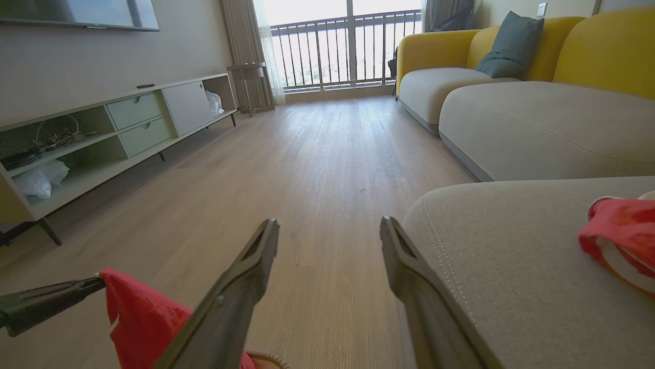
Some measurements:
**Which is farther from the spot the photo was taken from, point [318, 299] or point [587, 198]?**
point [318, 299]

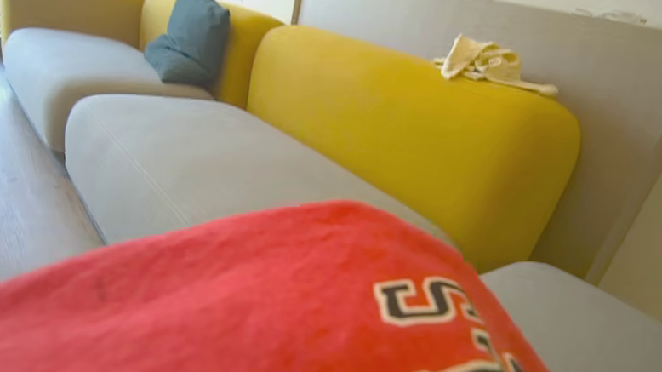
**Which is farther from the spot the photo was taken from, point [461, 230] or point [84, 220]?**
point [84, 220]

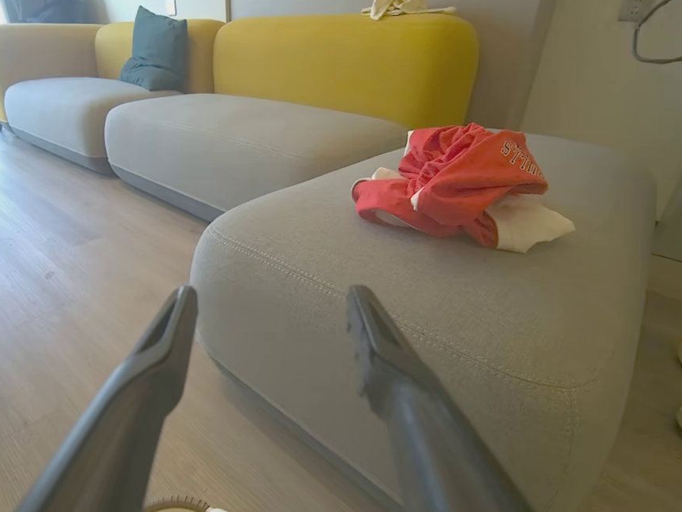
**Which is farther from the spot the photo was taken from, point [445, 103] or point [565, 151]?**
point [445, 103]

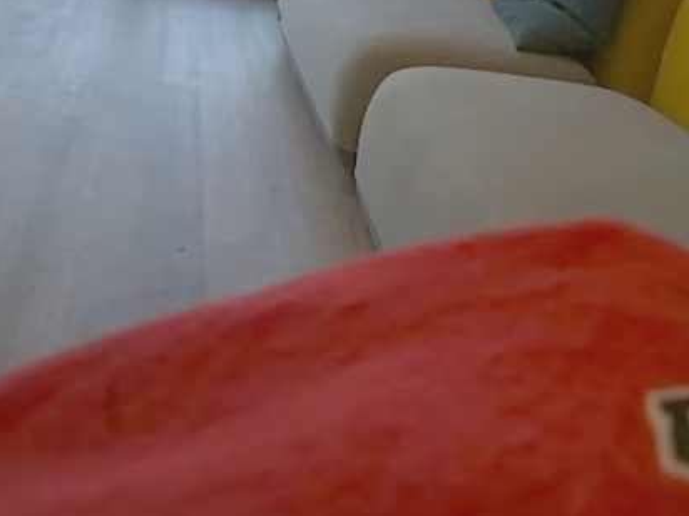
**Which is farther from the spot the photo was taken from, point [0, 177] or point [440, 217]?**
point [0, 177]

